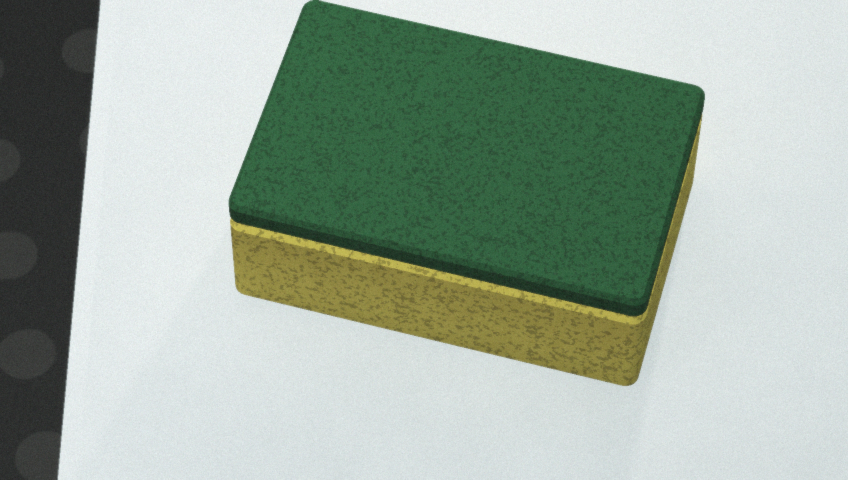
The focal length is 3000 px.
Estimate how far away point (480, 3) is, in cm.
68.3
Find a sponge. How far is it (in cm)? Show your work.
Pixel: (466, 191)
Endpoints: (252, 137), (676, 239)
Size in the image = √((676 − 252)² + (239 − 137)²) = 436 px
True size ≈ 9.1 cm
Distance = focal length × true size ÷ size in the image = 3000 × 9.1 ÷ 436 = 62.6 cm
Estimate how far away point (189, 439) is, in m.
0.619
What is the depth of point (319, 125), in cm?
62.1
